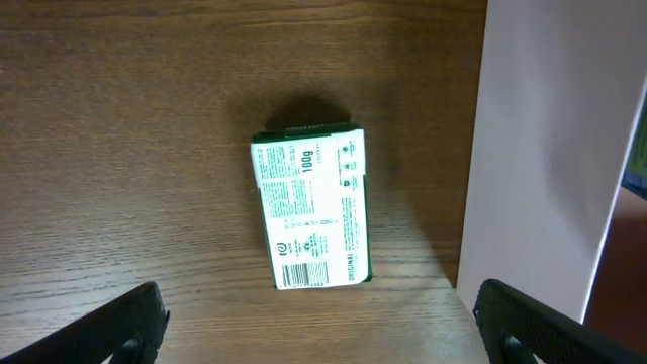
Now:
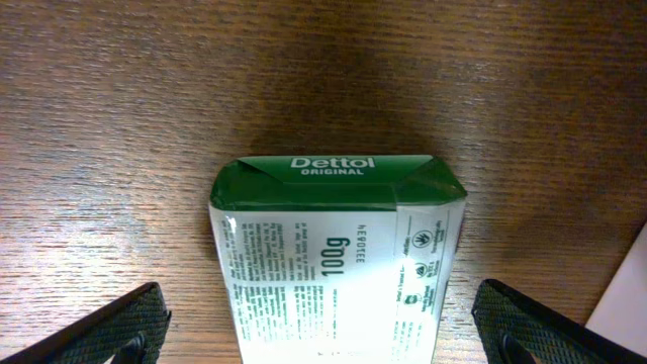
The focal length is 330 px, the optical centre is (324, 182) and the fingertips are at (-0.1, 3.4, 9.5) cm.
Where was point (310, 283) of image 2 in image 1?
[298, 177]
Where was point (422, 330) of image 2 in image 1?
[355, 202]
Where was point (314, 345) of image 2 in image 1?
[304, 218]
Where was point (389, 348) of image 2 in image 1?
[341, 216]
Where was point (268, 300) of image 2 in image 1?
[279, 190]
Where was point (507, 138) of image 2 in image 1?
[387, 111]
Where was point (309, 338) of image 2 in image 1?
[301, 213]
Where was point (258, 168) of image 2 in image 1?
[269, 131]
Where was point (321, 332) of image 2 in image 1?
[306, 208]
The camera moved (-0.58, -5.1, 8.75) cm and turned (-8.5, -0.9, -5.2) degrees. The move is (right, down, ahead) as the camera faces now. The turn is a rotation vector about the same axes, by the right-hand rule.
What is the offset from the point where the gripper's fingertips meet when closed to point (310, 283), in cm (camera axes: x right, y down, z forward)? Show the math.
In image 1: (298, 177)
Lens distortion: small
With the camera's turn undone = (298, 177) rotated by (8.5, 0.9, 5.2) degrees = (306, 126)
Disparity in y = 126 - 283 = -157 px
Pixels from centre = 126 - 182 = -56 px
Depth = (focal length * move down - pixels from centre * move ahead) / disparity = (330 * (-5.1) - (-56) * 8.75) / (-157) = (-1683 - (-490)) / (-157) = -1193 / (-157) = 7.6 cm
Right of the camera = (x - centre x) * depth / focal length = (310 - 324) * 7.6 / 330 = -0.3 cm
Down from the camera = (y - centre y) * depth / focal length = (283 - 182) * 7.6 / 330 = 2.3 cm
From the fingertips = (right, down, depth) - fingertips = (-0.3, 2.3, 7.6) - (-0.1, 3.4, 9.5) = (-0.2, -1.1, -1.9) cm
Would closing now pinch that exact spot? maybe
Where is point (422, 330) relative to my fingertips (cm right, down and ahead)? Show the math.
In image 1: (355, 202)
Lens distortion: small
With the camera's turn undone = (355, 202) rotated by (8.5, 0.9, 5.2) degrees = (361, 156)
Disparity in y = 156 - 330 = -174 px
Pixels from centre = 156 - 182 = -26 px
Depth = (focal length * move down - pixels from centre * move ahead) / disparity = (330 * (-5.1) - (-26) * 8.75) / (-174) = (-1683 - (-227.5)) / (-174) = -1455.5 / (-174) = 8.4 cm
Right of the camera = (x - centre x) * depth / focal length = (422 - 324) * 8.4 / 330 = 2.5 cm
Down from the camera = (y - centre y) * depth / focal length = (330 - 182) * 8.4 / 330 = 3.8 cm
From the fingertips = (right, down, depth) - fingertips = (2.5, 3.8, 8.4) - (-0.1, 3.4, 9.5) = (2.6, 0.4, -1.1) cm
Would closing now pinch that exact spot? maybe
